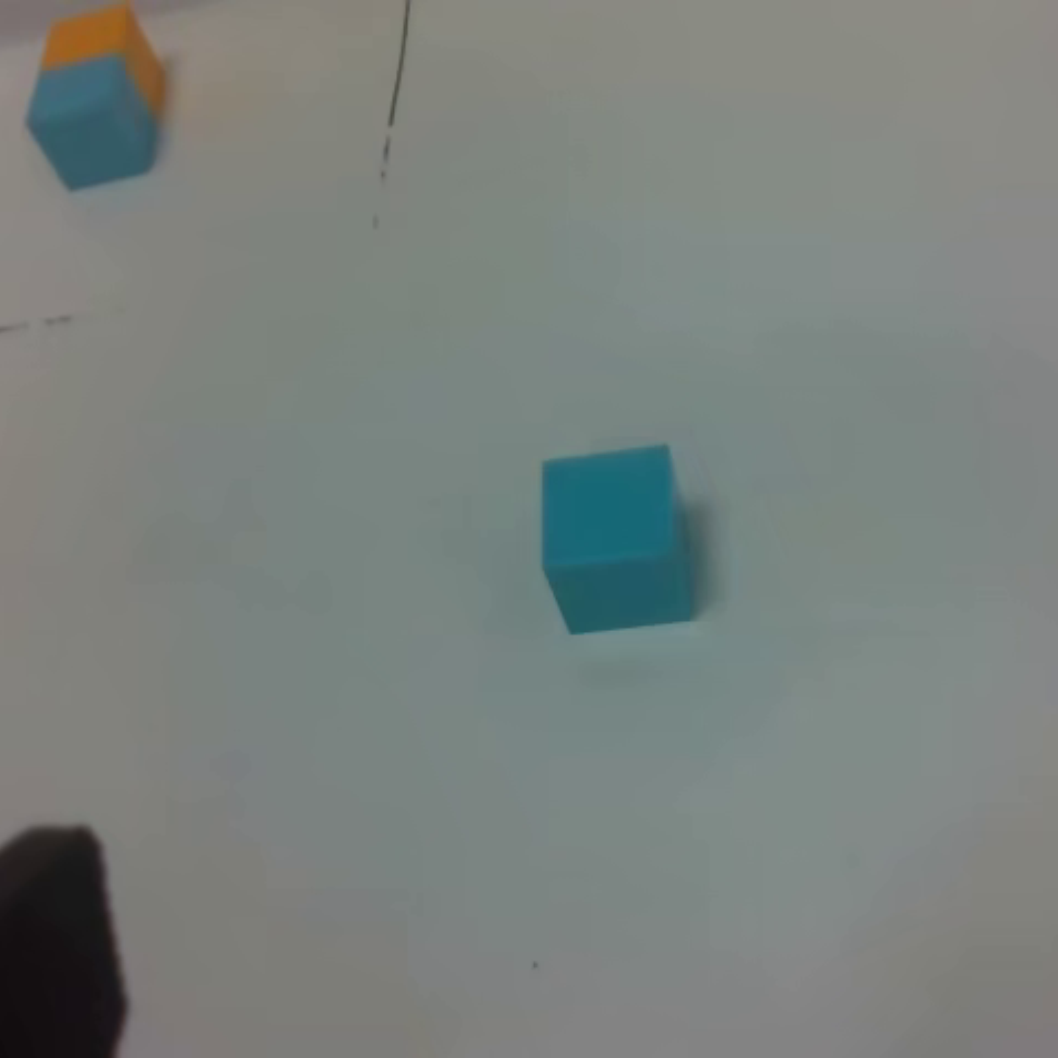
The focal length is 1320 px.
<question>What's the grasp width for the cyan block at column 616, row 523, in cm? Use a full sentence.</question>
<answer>The real-world width of the cyan block at column 616, row 523 is close to 4.2 cm.</answer>
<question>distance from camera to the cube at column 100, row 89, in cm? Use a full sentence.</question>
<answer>In camera coordinates, the cube at column 100, row 89 has a depth of 59.6 cm.</answer>
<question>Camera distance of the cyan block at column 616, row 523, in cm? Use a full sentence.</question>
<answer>In camera coordinates, the cyan block at column 616, row 523 has a depth of 39.0 cm.</answer>
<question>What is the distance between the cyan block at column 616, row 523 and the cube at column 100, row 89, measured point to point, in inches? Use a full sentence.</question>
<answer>The estimated distance from the cube at column 100, row 89 to the cyan block at column 616, row 523 is 14.1 in.</answer>
